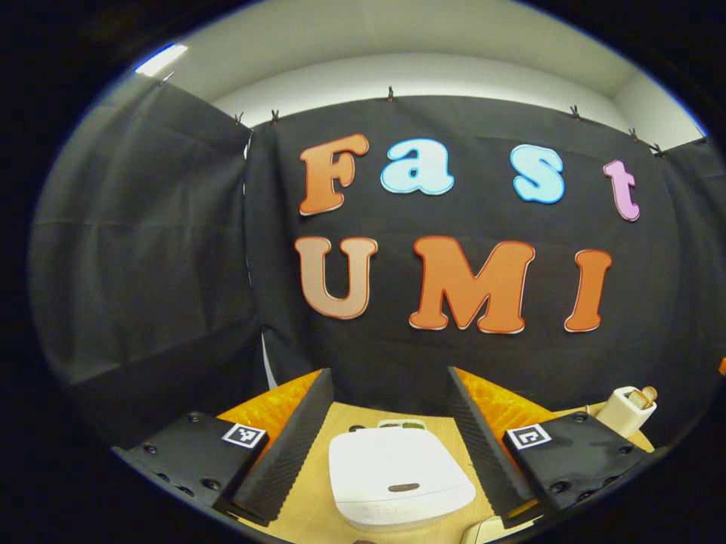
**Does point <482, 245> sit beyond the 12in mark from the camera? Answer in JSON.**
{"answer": true}

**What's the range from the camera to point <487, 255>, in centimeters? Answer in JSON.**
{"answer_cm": 62.9}

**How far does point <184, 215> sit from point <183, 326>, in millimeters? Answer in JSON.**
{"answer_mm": 406}

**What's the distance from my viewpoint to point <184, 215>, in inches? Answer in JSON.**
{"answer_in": 24.9}

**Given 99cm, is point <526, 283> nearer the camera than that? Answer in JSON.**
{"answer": true}

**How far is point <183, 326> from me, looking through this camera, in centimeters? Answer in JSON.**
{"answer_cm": 58.3}

